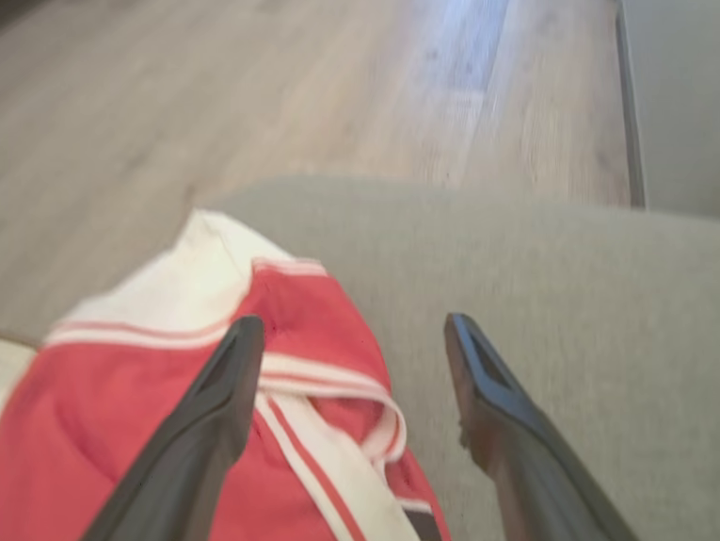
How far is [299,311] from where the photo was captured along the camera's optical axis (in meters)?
0.217

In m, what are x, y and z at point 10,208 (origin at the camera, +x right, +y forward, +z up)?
(-0.697, 0.894, 0.124)

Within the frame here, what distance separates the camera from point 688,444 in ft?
0.601

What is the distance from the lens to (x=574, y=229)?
0.912ft

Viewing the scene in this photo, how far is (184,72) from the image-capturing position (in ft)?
3.918

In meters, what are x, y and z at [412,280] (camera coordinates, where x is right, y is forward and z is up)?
(0.029, 0.254, -0.006)

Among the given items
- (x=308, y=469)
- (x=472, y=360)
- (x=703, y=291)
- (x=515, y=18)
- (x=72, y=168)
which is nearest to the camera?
(x=472, y=360)

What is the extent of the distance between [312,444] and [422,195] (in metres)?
0.194

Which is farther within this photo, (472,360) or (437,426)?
(437,426)

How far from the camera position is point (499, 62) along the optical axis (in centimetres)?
116.1

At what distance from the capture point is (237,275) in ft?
0.810

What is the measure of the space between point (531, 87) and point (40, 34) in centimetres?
145.0

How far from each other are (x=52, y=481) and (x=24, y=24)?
1.823 meters

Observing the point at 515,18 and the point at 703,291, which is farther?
the point at 515,18

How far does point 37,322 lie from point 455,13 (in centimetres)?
129.5

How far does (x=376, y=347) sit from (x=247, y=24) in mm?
1402

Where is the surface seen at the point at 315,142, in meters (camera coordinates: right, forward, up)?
(-0.094, 0.989, 0.271)

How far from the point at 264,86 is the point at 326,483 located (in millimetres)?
1137

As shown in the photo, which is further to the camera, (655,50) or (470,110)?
(470,110)

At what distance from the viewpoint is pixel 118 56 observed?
127.4cm

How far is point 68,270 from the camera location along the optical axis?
794mm

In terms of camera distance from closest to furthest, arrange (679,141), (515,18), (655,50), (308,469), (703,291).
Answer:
(308,469), (703,291), (679,141), (655,50), (515,18)

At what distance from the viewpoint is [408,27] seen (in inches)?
50.87
